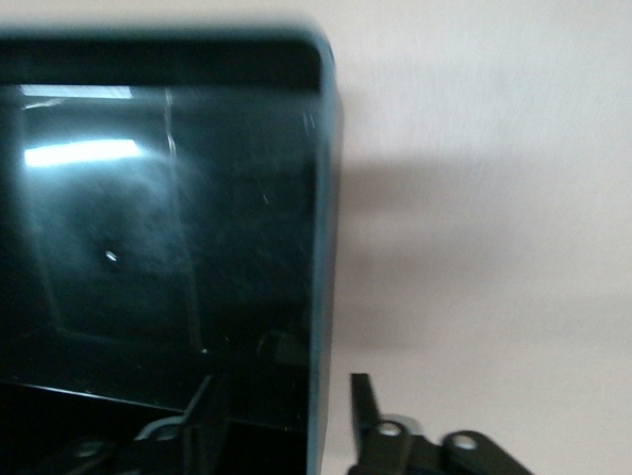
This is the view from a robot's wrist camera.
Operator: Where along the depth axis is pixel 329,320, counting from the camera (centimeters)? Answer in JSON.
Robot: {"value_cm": 26.7}
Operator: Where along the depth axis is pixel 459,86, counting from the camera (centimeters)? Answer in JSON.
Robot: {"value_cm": 22.4}
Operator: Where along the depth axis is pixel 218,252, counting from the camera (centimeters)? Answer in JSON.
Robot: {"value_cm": 27.0}
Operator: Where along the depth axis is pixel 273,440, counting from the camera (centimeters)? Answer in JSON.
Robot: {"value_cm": 27.4}
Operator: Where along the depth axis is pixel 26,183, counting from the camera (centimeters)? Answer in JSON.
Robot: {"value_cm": 28.4}
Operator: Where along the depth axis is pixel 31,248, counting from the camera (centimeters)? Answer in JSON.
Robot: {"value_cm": 29.6}
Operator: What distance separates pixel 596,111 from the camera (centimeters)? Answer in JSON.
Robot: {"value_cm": 21.4}
